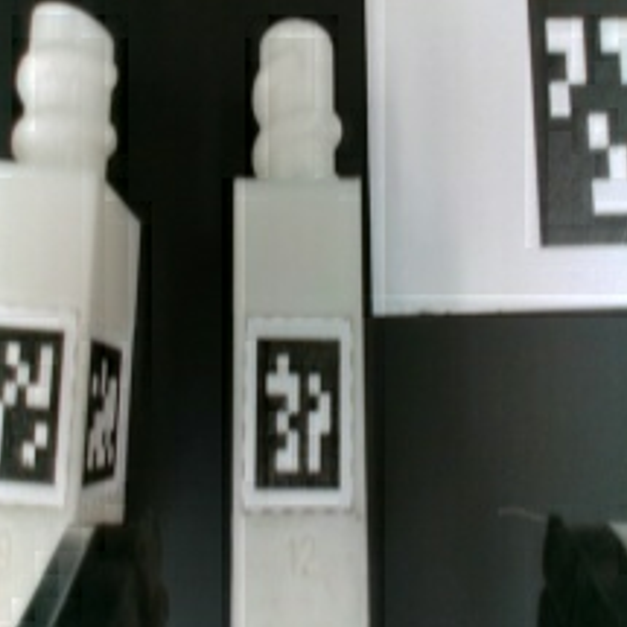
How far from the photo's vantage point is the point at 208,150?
14.1cm

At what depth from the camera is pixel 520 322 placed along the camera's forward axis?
0.140 metres

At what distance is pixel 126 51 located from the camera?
0.142m

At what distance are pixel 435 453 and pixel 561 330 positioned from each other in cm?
4.4

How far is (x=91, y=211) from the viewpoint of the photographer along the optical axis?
10.8 cm

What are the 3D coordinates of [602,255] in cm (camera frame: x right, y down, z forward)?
(8.9, -1.0, 14.2)

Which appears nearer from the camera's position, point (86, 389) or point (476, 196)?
point (86, 389)

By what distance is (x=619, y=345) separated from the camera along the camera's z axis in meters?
0.140

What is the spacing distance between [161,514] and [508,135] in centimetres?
12.3

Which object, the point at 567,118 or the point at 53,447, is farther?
the point at 567,118

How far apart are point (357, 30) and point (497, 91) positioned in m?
0.045

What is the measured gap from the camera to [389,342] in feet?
0.453

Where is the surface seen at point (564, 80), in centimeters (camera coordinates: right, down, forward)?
(8.0, -4.2, 14.6)

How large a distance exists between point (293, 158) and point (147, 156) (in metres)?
0.052

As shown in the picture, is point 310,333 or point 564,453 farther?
point 564,453

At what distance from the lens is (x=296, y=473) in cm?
10.5

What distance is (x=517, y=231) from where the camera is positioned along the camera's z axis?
142mm

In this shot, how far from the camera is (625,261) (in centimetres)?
14.2

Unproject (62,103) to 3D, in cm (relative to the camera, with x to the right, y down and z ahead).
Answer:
(-6.2, -2.9, 11.5)

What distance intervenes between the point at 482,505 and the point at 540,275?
4.4 cm
